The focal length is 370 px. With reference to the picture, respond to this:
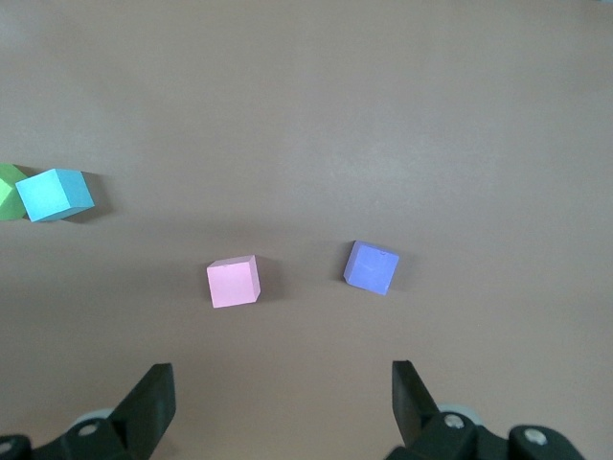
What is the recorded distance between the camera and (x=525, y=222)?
569mm

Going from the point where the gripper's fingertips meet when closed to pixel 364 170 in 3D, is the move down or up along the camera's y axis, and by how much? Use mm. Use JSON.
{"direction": "up", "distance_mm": 153}

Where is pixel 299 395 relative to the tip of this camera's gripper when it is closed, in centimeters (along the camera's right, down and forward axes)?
(-0.5, 20.8, 44.0)

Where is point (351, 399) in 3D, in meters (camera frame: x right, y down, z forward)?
(0.070, 0.274, 0.604)

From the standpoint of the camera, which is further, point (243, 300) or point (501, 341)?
point (501, 341)

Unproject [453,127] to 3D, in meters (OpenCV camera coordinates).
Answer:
(0.218, -0.156, 0.556)

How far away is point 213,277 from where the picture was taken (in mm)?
529

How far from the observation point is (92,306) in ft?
1.94

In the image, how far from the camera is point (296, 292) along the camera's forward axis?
58.7 cm

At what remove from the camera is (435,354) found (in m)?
0.59

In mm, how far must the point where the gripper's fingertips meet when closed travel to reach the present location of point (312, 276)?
420

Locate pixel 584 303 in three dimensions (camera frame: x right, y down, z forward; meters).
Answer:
(0.437, 0.114, 0.582)

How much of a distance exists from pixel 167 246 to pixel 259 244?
145 millimetres

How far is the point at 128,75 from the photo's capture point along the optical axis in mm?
552

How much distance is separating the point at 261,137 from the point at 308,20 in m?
0.18

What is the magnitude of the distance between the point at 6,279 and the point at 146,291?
0.738 feet

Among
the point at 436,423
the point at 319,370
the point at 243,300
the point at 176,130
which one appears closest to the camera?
the point at 436,423

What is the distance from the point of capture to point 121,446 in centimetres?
9.4

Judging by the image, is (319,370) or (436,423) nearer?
(436,423)

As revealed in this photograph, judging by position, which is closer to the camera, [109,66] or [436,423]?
[436,423]

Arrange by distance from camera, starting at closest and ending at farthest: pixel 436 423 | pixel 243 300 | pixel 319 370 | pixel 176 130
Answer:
1. pixel 436 423
2. pixel 243 300
3. pixel 176 130
4. pixel 319 370

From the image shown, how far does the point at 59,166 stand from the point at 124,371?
34.2cm

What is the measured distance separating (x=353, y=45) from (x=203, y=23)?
225 mm

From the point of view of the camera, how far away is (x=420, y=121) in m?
0.56

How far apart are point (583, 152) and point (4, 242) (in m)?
0.91

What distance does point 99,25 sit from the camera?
0.55 m

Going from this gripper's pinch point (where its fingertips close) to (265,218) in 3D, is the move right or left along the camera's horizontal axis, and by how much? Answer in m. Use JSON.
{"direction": "left", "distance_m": 0.056}
